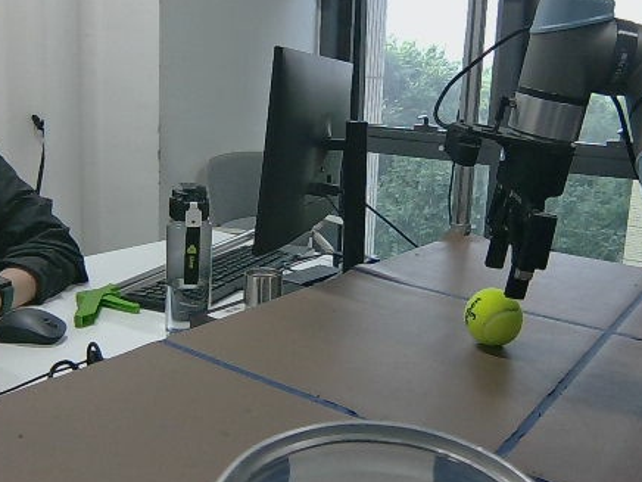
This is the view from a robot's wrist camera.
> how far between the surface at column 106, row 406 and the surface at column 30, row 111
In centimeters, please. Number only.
227.2
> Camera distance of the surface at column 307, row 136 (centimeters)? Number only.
117.0
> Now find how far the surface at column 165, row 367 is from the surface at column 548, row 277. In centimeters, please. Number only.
67.8
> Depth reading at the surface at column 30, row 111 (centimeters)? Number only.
260.9
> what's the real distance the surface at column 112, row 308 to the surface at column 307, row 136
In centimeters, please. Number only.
44.6
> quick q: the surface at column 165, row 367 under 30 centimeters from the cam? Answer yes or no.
No.
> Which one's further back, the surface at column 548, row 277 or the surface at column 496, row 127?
surface at column 548, row 277
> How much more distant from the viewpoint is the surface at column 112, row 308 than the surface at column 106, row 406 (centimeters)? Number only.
55.8
